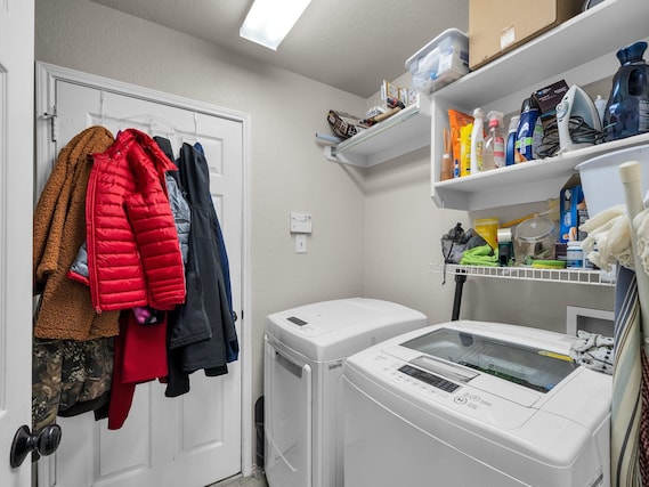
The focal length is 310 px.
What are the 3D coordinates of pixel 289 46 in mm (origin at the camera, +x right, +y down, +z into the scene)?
(-198, -1139, 1790)

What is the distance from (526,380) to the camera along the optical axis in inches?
31.4

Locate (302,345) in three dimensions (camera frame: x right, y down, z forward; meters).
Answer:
(-0.09, 0.43, 1.32)

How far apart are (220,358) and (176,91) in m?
1.42

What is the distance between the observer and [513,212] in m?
1.36

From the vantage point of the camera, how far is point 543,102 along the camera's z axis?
3.39ft

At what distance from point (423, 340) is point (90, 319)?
1.26 meters

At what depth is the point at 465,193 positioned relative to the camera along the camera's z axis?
59.0 inches

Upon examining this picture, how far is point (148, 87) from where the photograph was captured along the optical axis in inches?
65.2

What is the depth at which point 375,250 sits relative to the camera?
7.30 feet

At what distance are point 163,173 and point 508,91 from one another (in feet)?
5.04

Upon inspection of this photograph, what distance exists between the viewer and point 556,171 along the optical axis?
42.2 inches

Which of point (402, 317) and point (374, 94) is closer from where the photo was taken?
point (402, 317)

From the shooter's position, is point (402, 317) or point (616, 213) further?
point (402, 317)

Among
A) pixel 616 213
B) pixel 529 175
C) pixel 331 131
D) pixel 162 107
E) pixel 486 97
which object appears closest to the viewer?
pixel 616 213

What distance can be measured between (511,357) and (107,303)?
1399 millimetres

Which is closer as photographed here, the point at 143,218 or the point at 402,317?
the point at 143,218

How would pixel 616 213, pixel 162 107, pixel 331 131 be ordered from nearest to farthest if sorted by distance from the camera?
pixel 616 213 < pixel 162 107 < pixel 331 131

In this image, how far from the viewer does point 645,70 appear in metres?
0.79

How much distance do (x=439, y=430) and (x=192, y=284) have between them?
1064 mm

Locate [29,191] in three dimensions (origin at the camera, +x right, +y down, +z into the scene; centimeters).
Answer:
(-63, -11, 69)

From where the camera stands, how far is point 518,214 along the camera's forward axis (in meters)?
1.34

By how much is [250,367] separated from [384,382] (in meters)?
1.26
